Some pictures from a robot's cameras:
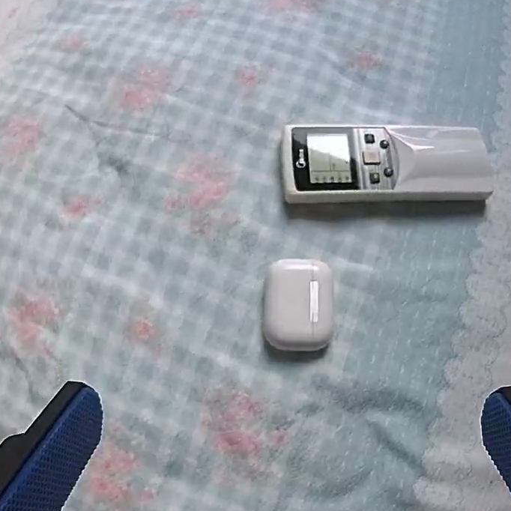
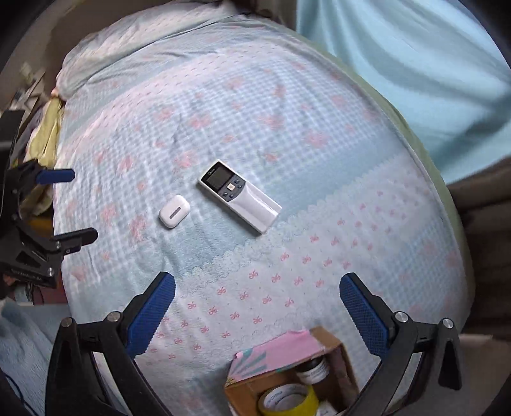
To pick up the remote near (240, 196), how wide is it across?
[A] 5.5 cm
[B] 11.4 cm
[A] 5.5 cm
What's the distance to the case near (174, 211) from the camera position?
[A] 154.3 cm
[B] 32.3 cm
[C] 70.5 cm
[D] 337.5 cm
[B] 32.3 cm
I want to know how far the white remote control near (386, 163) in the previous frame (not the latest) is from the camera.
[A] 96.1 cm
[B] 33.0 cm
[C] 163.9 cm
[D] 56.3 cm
[B] 33.0 cm
